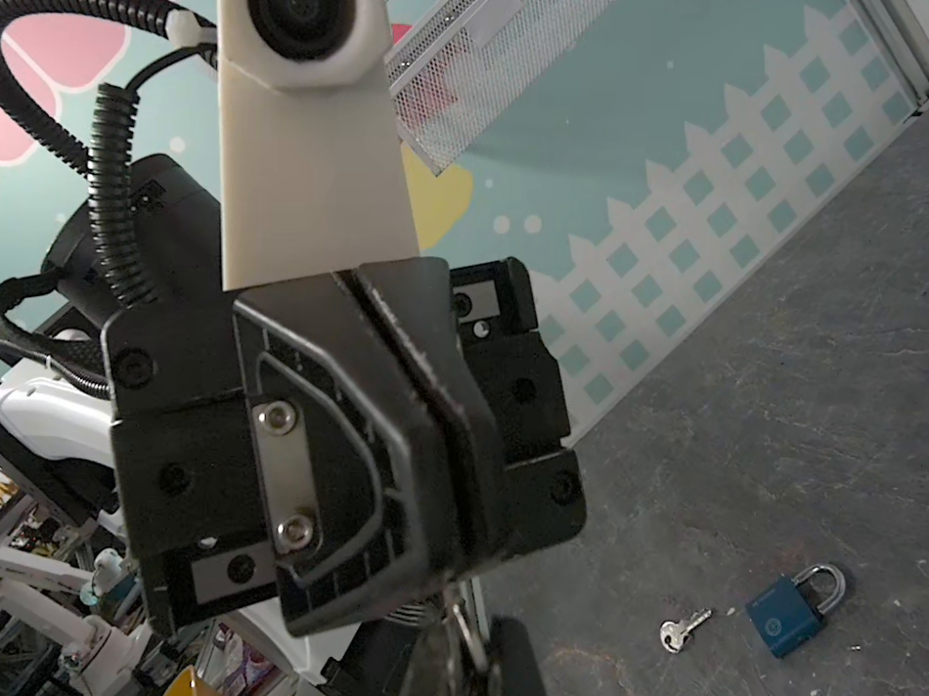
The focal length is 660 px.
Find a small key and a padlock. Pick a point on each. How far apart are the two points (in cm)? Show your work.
Small key: pixel (678, 631), depth: about 47.0 cm
Padlock: pixel (781, 611), depth: about 41.4 cm
Difference across the image: about 6.2 cm
Depth difference = 47.0 - 41.4 = 5.6 cm
Straight-line distance = sqrt(difference across the image^2 + depth difference^2) = sqrt(6.2^2 + 5.6^2) = 8.4 cm
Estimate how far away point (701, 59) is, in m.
0.755
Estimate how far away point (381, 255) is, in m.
0.147
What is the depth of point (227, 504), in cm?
14.5
